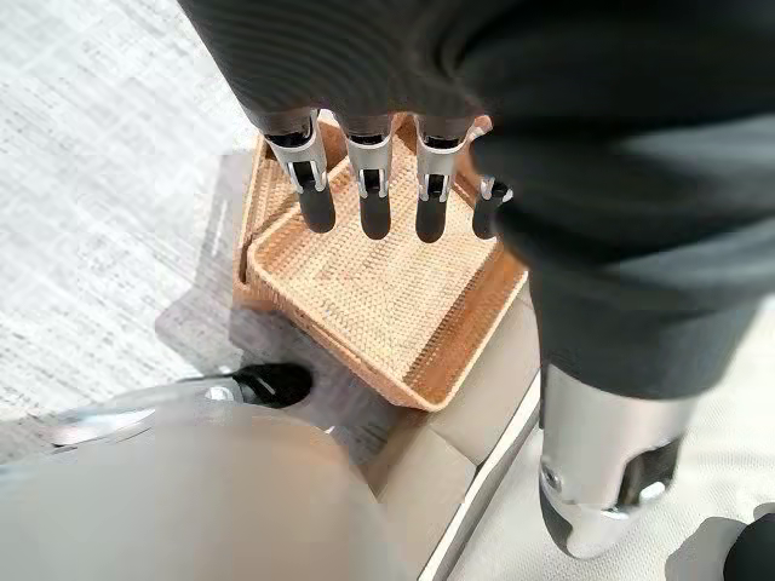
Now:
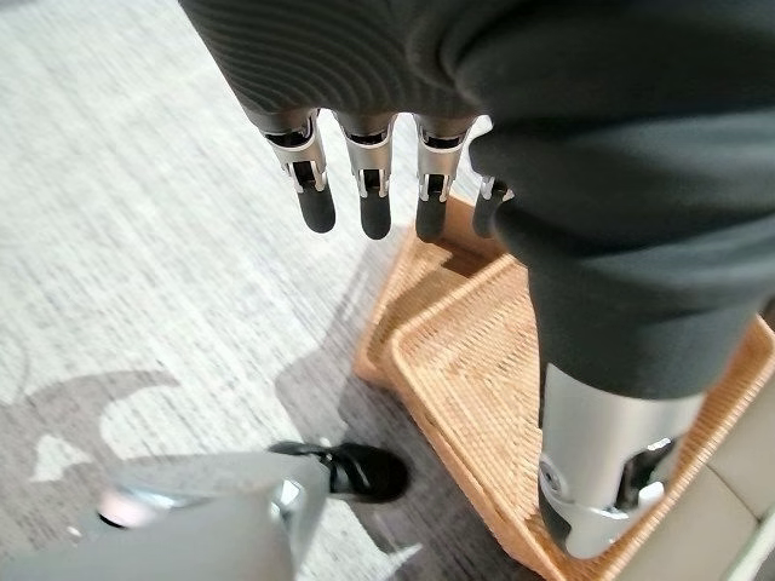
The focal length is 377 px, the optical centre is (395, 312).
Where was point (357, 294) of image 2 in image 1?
[221, 227]
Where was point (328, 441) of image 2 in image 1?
[228, 368]
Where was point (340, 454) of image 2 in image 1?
[242, 375]
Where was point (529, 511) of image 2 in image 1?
[405, 369]
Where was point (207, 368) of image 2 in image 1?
[75, 330]
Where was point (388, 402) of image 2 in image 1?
[278, 322]
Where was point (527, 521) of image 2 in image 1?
[404, 377]
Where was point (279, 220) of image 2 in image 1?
[108, 162]
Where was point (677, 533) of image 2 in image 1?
[506, 354]
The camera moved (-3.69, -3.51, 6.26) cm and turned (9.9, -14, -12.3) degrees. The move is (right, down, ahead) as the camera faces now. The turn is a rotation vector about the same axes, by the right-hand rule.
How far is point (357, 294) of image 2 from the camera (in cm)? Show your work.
Match in image 1: (221, 227)
Lens distortion: small
Corrected for the turn = (221, 227) rotated by (-9.9, 14, 12.3) degrees = (339, 275)
Parallax in y = 275 - 294 = -19 px
Pixels from centre = 275 - 312 = -37 px
Depth = (focal length × move down - pixels from centre × move ahead) / parallax = (377 × (-3.51) - (-37) × 6.26) / (-19) = (-1323.27 - (-231.62)) / (-19) = -1091.65 / (-19) = 57.5 cm
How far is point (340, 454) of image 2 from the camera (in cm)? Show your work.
Match in image 1: (242, 375)
Lens distortion: small
Corrected for the turn = (242, 375) rotated by (-9.9, 14, 12.3) degrees = (321, 413)
Parallax in y = 413 - 454 = -41 px
Pixels from centre = 413 - 312 = 101 px
Depth = (focal length × move down - pixels from centre × move ahead) / parallax = (377 × (-3.51) - 101 × 6.26) / (-41) = (-1323.27 - 632.26) / (-41) = -1955.53 / (-41) = 47.7 cm
